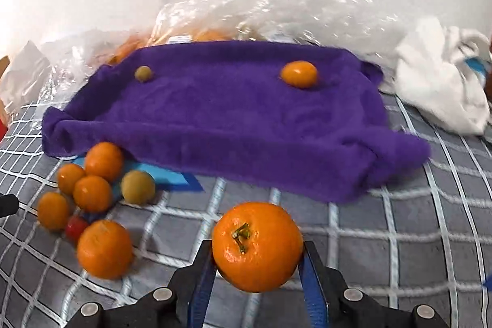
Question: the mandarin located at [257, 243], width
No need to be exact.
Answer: I'd estimate 39 mm.

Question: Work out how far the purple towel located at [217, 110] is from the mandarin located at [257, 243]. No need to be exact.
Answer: It's about 188 mm.

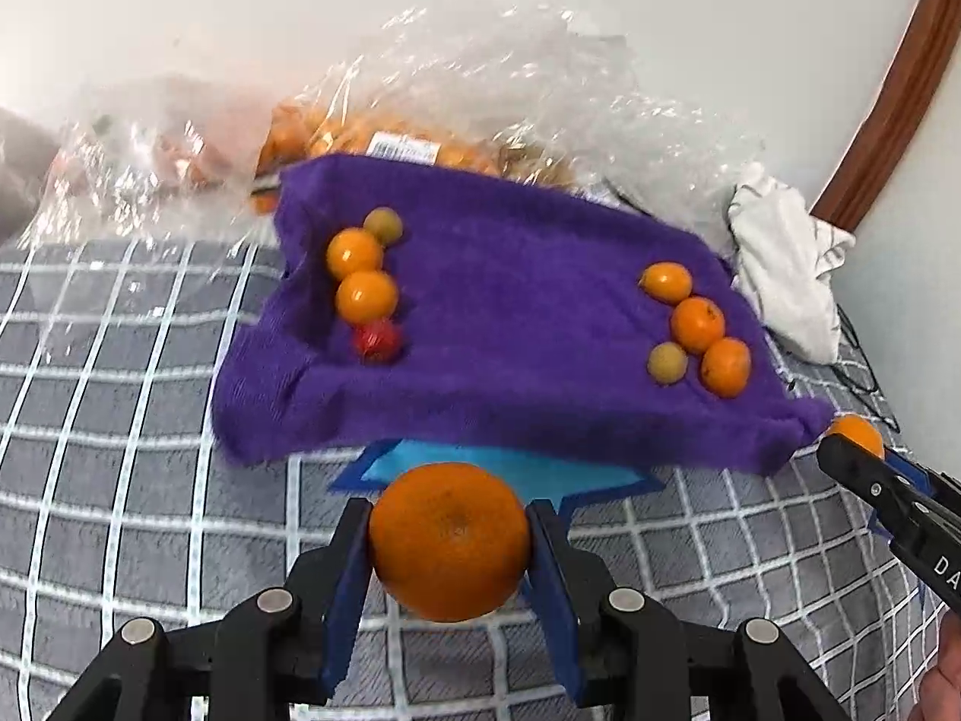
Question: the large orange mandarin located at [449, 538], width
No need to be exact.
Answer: I'd estimate 36 mm.

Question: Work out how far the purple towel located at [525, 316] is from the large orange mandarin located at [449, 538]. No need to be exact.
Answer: It's about 216 mm.

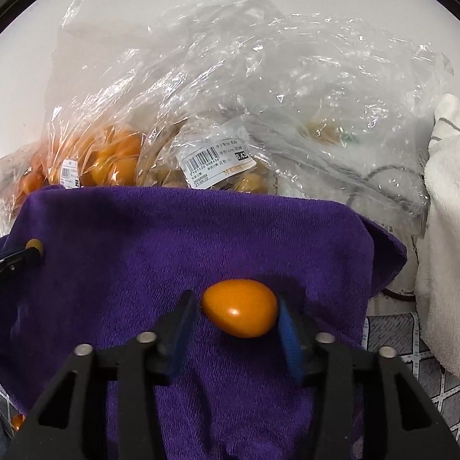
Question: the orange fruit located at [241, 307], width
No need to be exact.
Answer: I'd estimate 38 mm.

